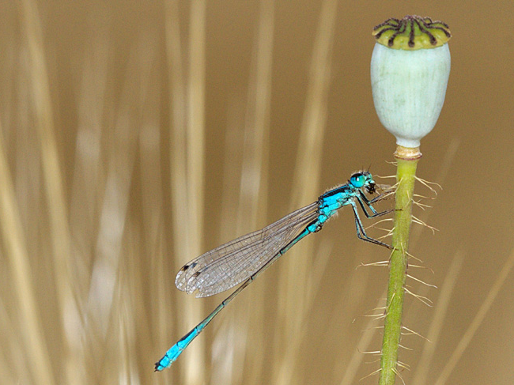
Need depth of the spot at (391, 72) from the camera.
11.6 centimeters
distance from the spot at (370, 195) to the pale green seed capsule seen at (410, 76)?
5.8 centimeters
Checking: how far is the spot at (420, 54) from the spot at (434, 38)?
0.3 centimeters
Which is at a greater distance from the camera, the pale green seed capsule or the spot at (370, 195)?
the spot at (370, 195)
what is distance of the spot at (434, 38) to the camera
11.7 centimeters
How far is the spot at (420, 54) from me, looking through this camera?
11.6 centimeters
